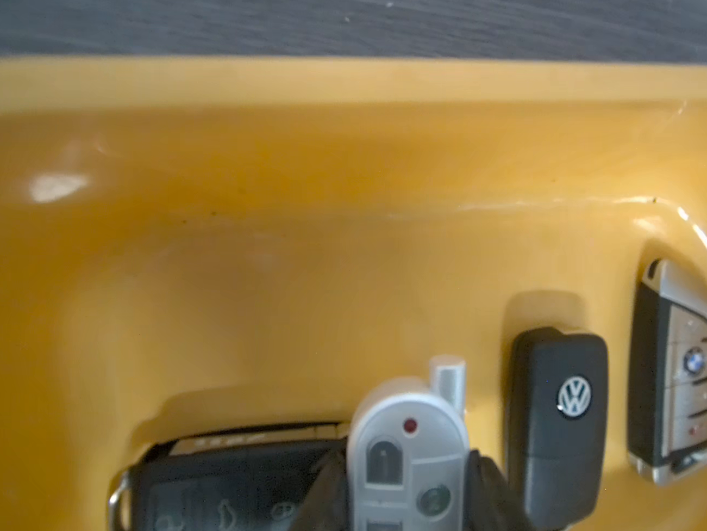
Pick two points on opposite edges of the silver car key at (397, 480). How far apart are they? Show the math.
True size: about 2.6 cm
Opposite edges: (348, 482), (464, 478)
Apparent size = sqrt((464 - 348)^2 + (482 - 478)^2) = 116 px
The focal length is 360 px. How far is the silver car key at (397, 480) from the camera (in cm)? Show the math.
Distance = focal length * true size / apparent size = 360 * 2.6 / 116 = 8.1 cm
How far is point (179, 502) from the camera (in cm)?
9.0
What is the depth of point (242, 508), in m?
0.092
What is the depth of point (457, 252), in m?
0.118
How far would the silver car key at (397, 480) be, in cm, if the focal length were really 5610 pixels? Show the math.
Distance = focal length * true size / apparent size = 5610 * 2.6 / 116 = 125.7 cm
